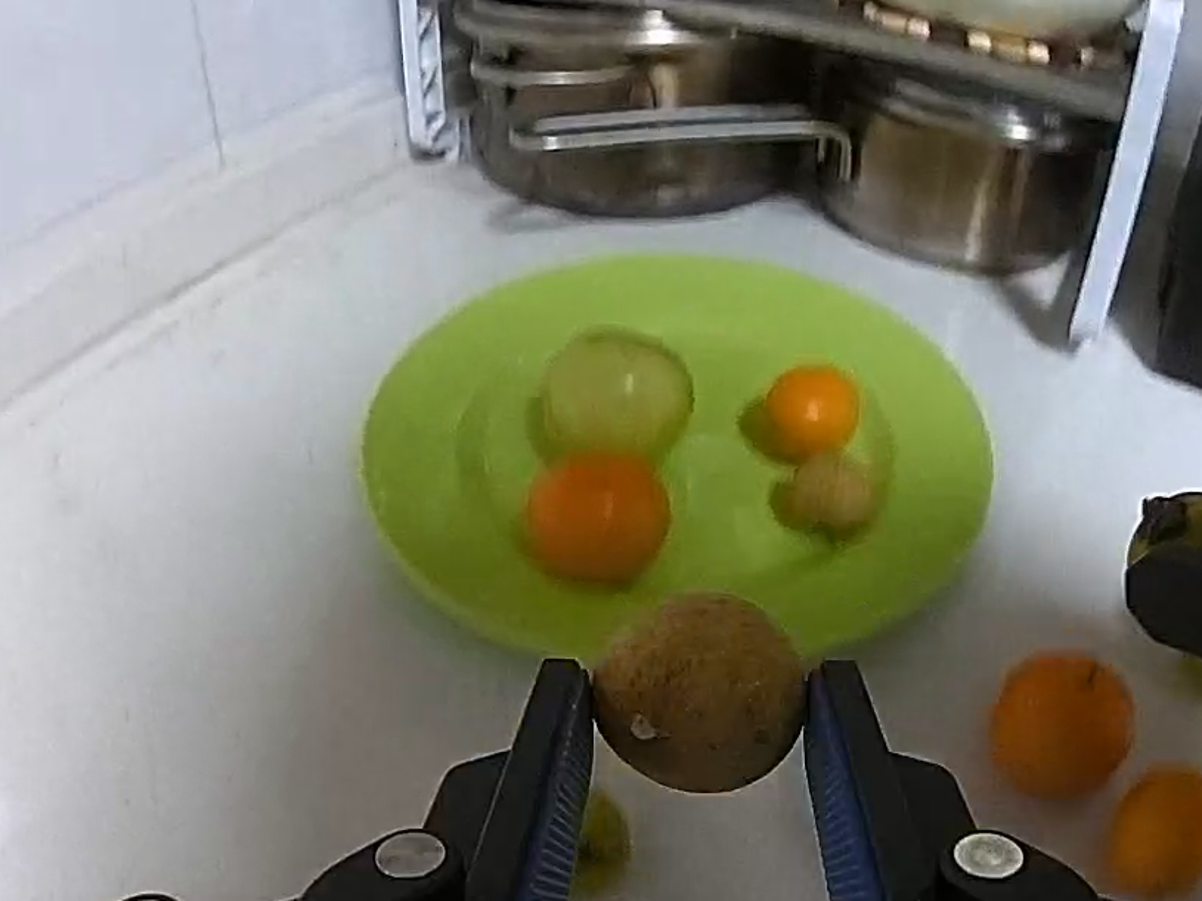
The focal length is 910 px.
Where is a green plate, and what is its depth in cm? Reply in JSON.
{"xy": [449, 434], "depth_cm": 31.5}
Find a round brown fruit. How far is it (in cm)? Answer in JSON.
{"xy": [703, 689], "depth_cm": 11.2}
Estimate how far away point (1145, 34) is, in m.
0.282
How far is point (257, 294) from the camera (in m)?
0.408
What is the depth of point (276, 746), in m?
0.229
